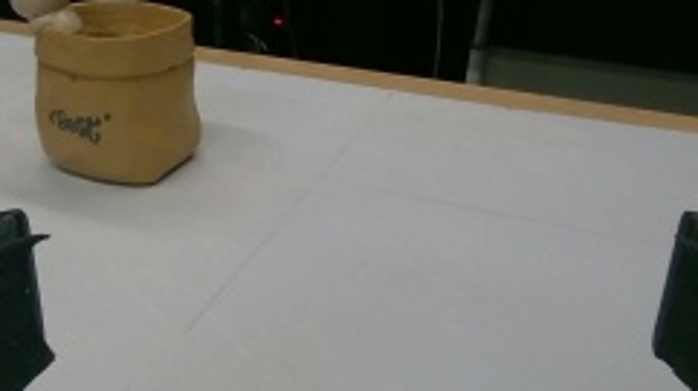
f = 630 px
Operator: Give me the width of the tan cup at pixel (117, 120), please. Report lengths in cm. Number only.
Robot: 8
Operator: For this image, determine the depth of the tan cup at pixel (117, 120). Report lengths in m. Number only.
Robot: 0.30
